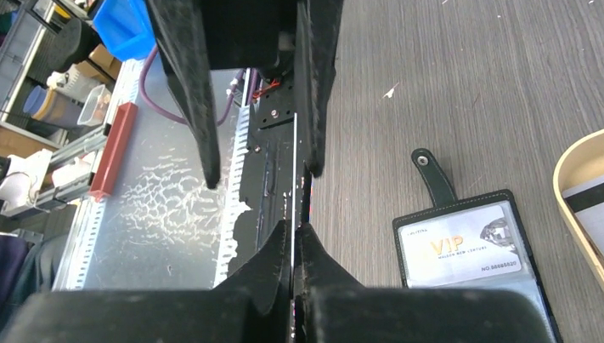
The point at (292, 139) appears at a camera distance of 19 inches.
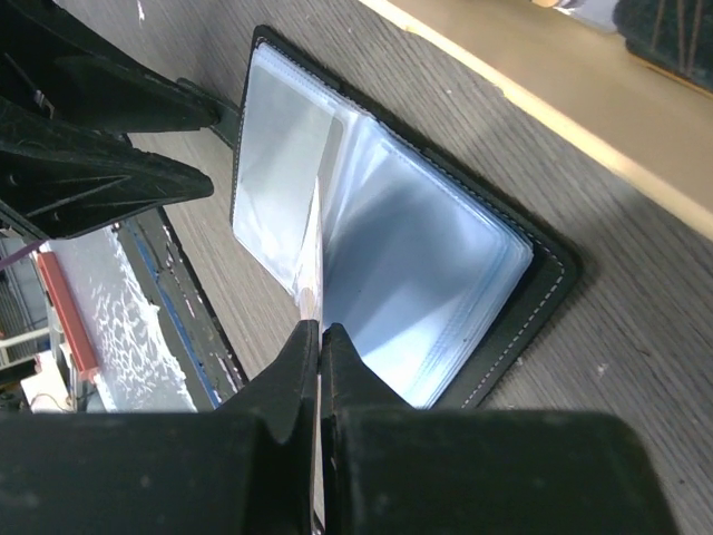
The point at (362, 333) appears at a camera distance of 7 inches.
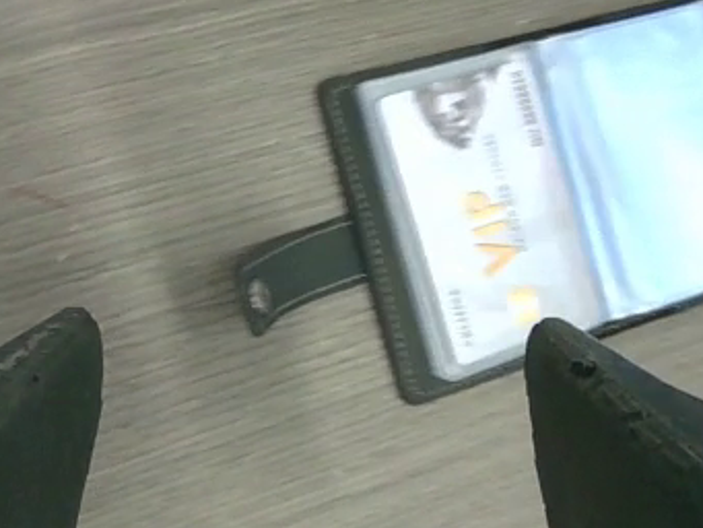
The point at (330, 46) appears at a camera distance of 11 inches.
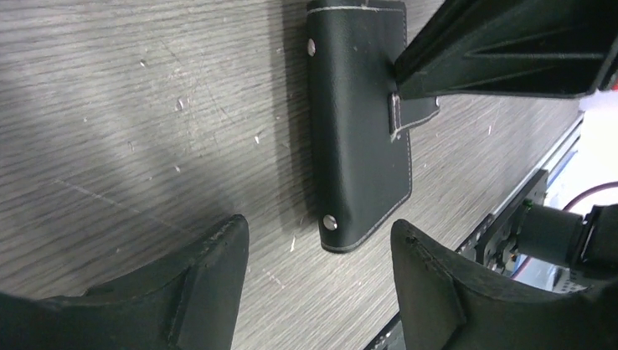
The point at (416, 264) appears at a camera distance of 4 inches.
